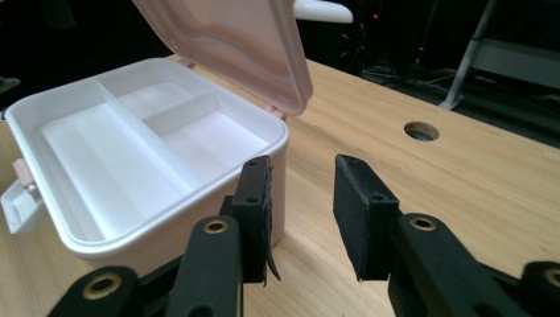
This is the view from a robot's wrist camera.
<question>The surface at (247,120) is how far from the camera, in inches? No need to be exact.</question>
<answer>10 inches</answer>
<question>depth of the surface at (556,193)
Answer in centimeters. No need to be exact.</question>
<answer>33 centimeters</answer>
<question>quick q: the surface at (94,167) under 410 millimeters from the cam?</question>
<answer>yep</answer>
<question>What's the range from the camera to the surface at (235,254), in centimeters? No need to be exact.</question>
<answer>6 centimeters</answer>
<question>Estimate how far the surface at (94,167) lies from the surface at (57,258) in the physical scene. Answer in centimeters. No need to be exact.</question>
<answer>13 centimeters</answer>
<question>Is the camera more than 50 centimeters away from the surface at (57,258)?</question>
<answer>nope</answer>
